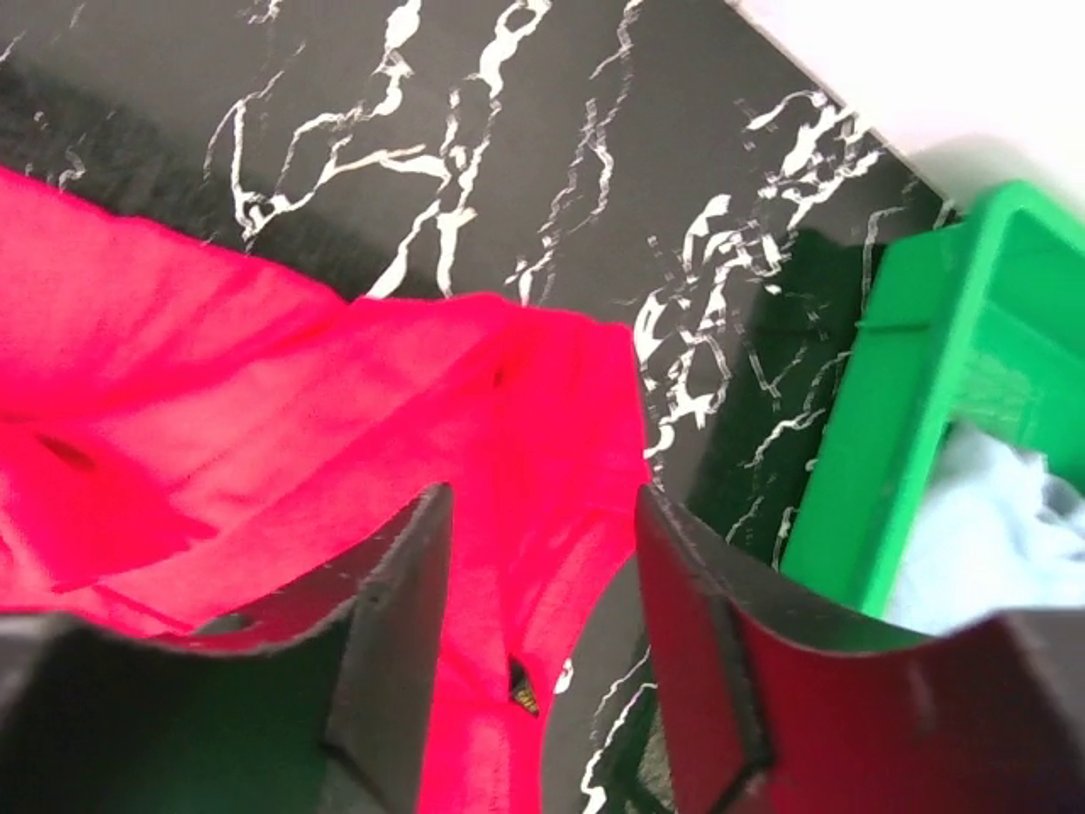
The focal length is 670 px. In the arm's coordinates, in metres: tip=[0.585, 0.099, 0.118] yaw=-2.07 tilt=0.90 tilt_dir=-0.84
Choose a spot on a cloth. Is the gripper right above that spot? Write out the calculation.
Cloth: pixel (216, 423)
Spot straight below the gripper: (450, 462)
Offset right in the image ≈ -0.072 m
Offset up in the image ≈ 0.014 m
Image right, in the arm's axes = (cos(yaw), sin(yaw)) = (cos(-2.07), sin(-2.07)) = (-0.479, -0.878)
Image up, in the arm's axes = (-sin(yaw), cos(yaw)) = (0.878, -0.479)
Move = offset right × image right + offset up × image up = -0.072 × (-0.479, -0.878) + 0.014 × (0.878, -0.479) = (0.047, 0.057) m
New position = tip + move = (0.585, 0.099) + (0.047, 0.057) = (0.632, 0.156) m
Length of the move = √(0.047² + 0.057²) = 0.074 m
Lined up (within 0.02 m)? 0.074 ≥ 0.02, so no
